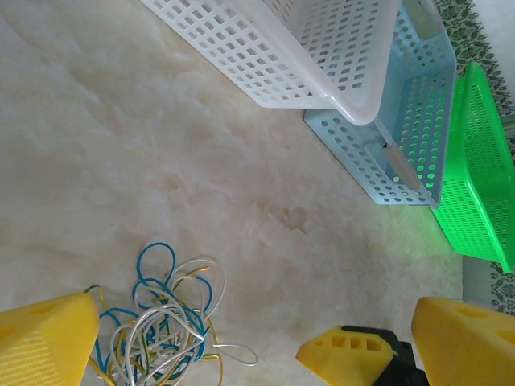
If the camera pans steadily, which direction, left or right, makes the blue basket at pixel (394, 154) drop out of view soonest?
left

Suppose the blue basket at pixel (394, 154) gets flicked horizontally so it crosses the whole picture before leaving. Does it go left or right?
left

